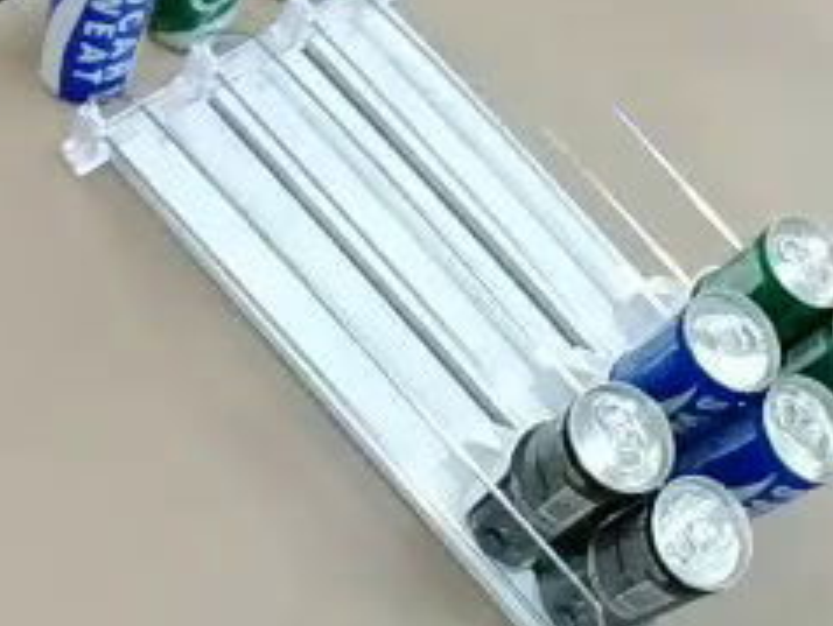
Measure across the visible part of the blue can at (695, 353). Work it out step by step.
True span ≈ 4.9 cm
Endpoints: (670, 323), (739, 406)
Span in pixels = √((739 - 670)² + (406 - 323)²) = 108 px
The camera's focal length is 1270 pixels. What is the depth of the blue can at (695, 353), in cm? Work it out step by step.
Depth = focal length · true span / span in pixels = 1270 · 4.9 / 108 = 57.6 cm
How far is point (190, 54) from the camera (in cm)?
66.4
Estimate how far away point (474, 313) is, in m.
0.678
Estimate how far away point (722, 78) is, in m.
0.824
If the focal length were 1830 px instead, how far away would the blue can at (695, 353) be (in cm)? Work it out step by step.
Depth = focal length · true span / span in pixels = 1830 · 4.9 / 108 = 83.0 cm
